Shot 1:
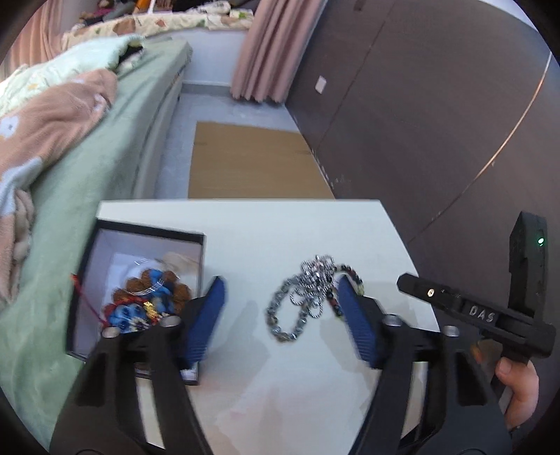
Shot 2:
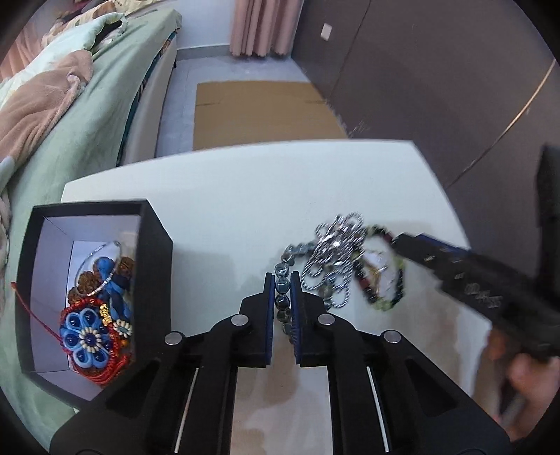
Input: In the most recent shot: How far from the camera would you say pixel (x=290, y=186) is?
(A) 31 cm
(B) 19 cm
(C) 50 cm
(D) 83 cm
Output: (B) 19 cm
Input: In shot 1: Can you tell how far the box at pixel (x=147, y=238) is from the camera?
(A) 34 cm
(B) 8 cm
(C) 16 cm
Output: (C) 16 cm
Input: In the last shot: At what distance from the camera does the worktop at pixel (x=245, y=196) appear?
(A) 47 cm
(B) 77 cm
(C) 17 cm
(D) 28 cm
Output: (C) 17 cm
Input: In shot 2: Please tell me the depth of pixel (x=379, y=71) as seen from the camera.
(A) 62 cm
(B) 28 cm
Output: (A) 62 cm
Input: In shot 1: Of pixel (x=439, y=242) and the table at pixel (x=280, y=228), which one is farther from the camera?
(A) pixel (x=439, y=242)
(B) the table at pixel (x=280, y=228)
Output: (A) pixel (x=439, y=242)
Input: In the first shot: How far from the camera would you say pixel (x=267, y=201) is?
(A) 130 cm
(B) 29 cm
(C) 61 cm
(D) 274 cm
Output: (B) 29 cm
